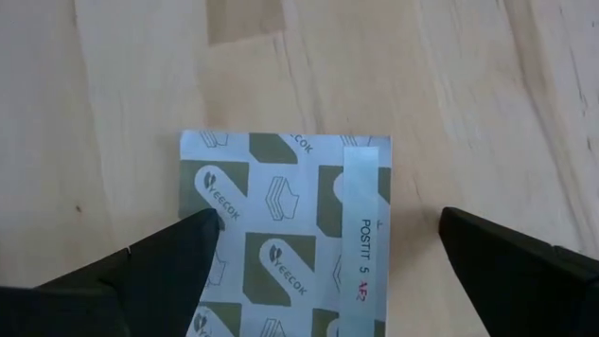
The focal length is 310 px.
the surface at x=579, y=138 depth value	0.11 m.
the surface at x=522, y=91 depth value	0.11 m.
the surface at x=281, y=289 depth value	0.10 m.
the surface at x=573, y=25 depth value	0.11 m.
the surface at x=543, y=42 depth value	0.11 m.
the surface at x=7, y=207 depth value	0.11 m.
